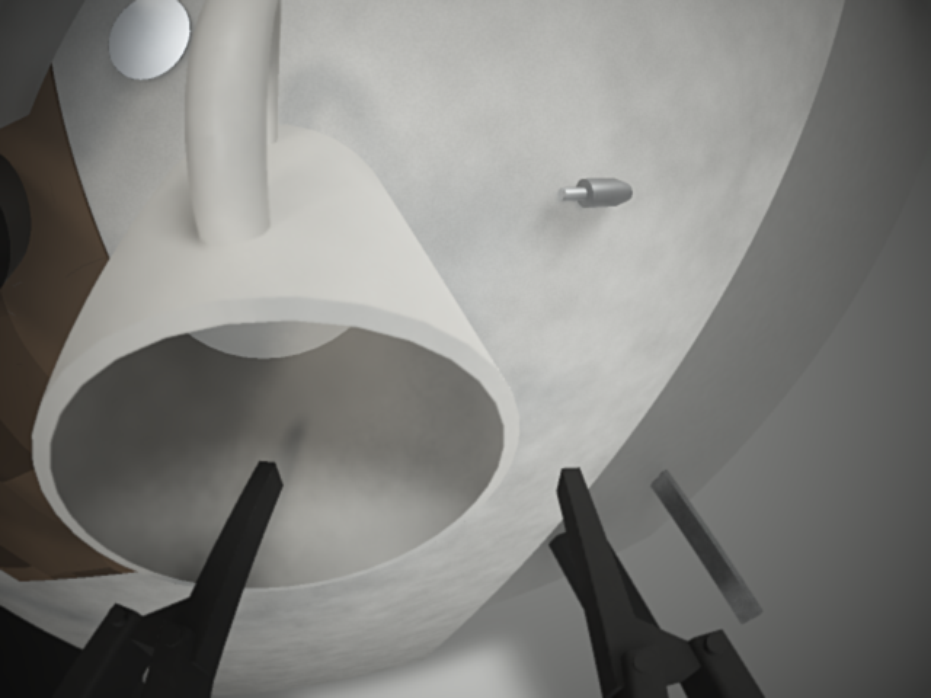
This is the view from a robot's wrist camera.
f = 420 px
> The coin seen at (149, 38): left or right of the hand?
Easy: left.
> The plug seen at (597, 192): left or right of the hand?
Easy: right.
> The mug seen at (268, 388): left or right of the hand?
Easy: left.
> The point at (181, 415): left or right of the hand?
Easy: left.
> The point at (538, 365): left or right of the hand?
Easy: right.
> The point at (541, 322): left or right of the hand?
Easy: right.
